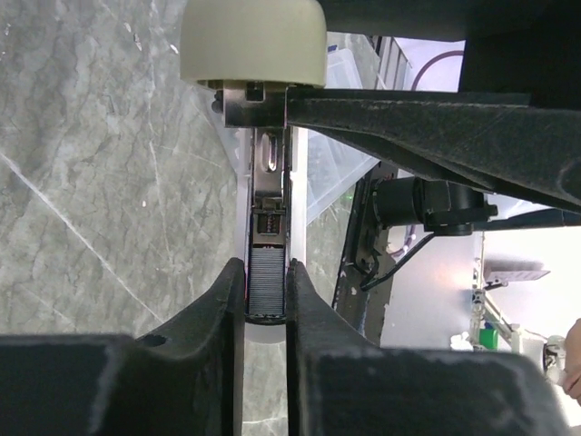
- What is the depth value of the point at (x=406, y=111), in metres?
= 0.085
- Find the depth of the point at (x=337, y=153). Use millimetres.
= 408
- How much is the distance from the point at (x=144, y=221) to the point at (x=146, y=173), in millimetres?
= 35
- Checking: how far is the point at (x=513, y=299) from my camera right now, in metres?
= 2.195
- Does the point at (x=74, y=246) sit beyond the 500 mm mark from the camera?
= No
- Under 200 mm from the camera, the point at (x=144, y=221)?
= No
